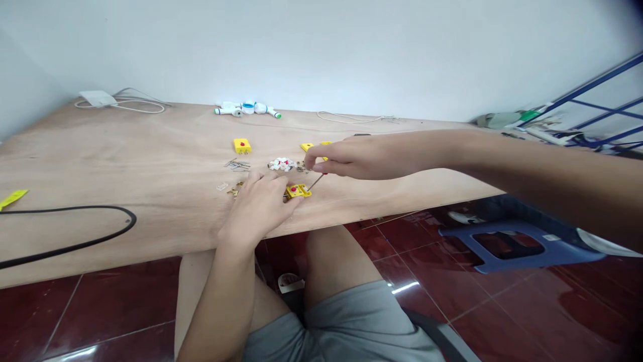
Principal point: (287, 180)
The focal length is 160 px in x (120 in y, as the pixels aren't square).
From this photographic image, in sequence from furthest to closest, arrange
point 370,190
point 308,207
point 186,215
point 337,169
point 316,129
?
1. point 316,129
2. point 370,190
3. point 308,207
4. point 186,215
5. point 337,169

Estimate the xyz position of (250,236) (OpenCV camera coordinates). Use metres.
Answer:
(-0.044, 0.089, 0.190)

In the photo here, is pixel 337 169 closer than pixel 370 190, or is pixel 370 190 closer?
pixel 337 169

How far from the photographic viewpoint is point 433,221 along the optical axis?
1.369 meters

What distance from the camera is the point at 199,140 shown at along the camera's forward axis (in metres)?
0.398

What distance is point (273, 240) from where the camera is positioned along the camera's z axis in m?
1.090

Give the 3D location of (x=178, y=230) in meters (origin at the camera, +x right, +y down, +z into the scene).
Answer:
(-0.158, 0.097, 0.230)

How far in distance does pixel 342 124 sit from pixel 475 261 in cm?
160.3

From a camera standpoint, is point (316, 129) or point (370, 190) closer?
point (370, 190)

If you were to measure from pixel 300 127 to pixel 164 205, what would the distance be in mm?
463

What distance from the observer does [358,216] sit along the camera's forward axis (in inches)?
11.76

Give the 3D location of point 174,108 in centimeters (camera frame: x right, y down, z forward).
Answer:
(-34.5, -29.1, 48.6)

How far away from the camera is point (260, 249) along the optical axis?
112.4 centimetres

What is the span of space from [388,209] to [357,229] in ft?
2.647

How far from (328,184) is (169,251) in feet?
1.017

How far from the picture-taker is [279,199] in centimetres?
22.2

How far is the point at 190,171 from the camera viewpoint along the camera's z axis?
317 millimetres

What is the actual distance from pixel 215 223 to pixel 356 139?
251 mm

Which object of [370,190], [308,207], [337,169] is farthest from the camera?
[370,190]

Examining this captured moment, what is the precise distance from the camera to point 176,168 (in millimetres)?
318

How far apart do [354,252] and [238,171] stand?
0.419 meters

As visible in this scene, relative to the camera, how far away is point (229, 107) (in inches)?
19.59

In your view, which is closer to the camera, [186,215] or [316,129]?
[186,215]
